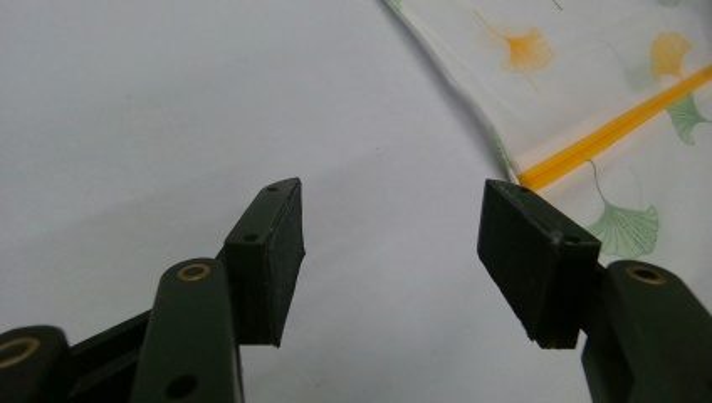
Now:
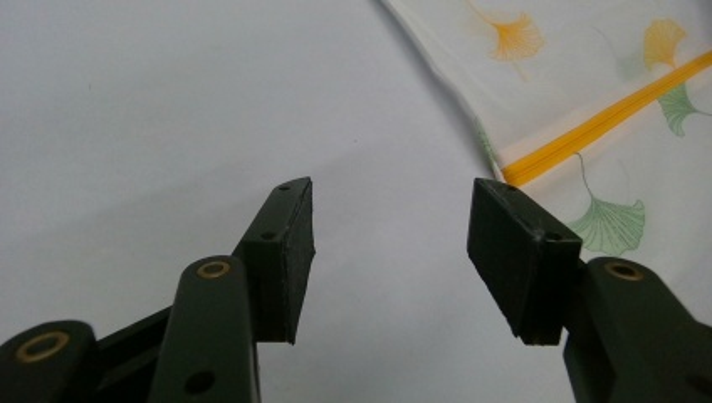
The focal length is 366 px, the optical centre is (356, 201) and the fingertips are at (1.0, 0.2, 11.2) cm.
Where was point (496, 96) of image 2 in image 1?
[510, 105]
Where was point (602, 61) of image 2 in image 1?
[610, 72]
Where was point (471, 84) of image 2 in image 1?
[485, 95]
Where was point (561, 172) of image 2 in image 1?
[575, 178]
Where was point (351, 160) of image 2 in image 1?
[364, 166]
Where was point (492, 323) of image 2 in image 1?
[504, 326]
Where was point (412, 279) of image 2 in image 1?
[423, 281]
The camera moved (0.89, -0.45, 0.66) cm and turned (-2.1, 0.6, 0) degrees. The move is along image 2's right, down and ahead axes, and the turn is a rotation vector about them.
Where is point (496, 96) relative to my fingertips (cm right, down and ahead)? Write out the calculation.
Same point in image 1: (510, 105)
Lens distortion: small
Without the rotation = (510, 105) rotated by (2.1, -0.6, 0) degrees = (507, 91)
Shift in x = 507 - 496 = 11 px
Pixels from centre = 507 - 356 = 151 px
Depth = (focal length × move right - pixels from centre × move ahead) / shift = (366 × 0.89 - 151 × 0.66) / 11 = (325.74 - 99.66) / 11 = 226.08 / 11 = 20.6 cm
Right of the camera = (x - centre x) × depth / focal length = (496 - 356) × 20.6 / 366 = 7.9 cm
Down from the camera = (y - centre y) × depth / focal length = (96 - 201) × 20.6 / 366 = -5.9 cm
Offset = (right, down, depth) - fingertips = (7.9, -5.9, 20.6) - (1.0, 0.2, 11.2) = (6.9, -6.1, 9.4) cm
Would closing now pinch that exact spot? no
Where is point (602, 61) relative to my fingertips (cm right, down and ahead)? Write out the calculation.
Same point in image 1: (610, 72)
Lens distortion: small
Without the rotation = (610, 72) rotated by (2.1, -0.6, 0) degrees = (608, 58)
Shift in x = 608 - 602 = 6 px, too small to triangulate
Depth ≈ 24.5 cm
Right of the camera ≈ 16.7 cm
Down from the camera ≈ -9.5 cm
Offset = (right, down, depth) - fingertips = (16.7, -9.5, 24.5) - (1.0, 0.2, 11.2) = (15.7, -9.7, 13.3) cm
Would closing now pinch that exact spot? no
